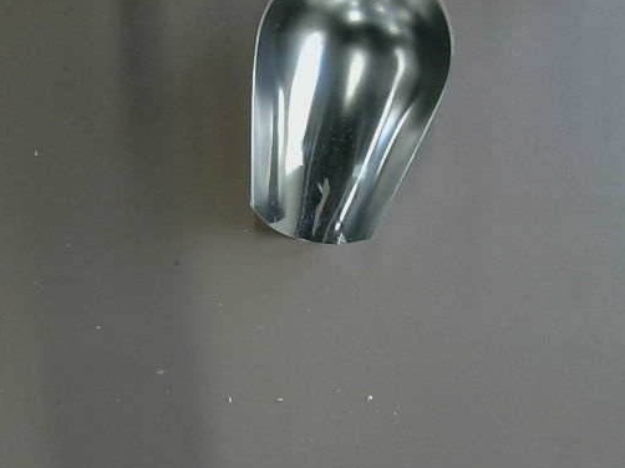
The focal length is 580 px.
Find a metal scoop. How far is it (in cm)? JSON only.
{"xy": [350, 108], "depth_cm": 30.1}
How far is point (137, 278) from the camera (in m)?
0.32
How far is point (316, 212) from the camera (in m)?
0.31
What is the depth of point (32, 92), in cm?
31.4
